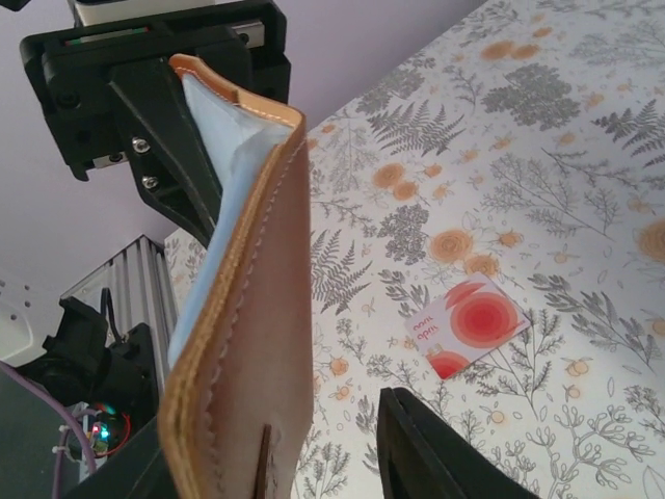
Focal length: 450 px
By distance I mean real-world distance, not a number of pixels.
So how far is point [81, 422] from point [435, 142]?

54.1 centimeters

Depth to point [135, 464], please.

6.1 centimeters

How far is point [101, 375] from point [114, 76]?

40.3 centimeters

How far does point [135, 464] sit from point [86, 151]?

15.0 centimeters

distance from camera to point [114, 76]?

14.6 centimeters

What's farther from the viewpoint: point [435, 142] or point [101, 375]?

Point [435, 142]

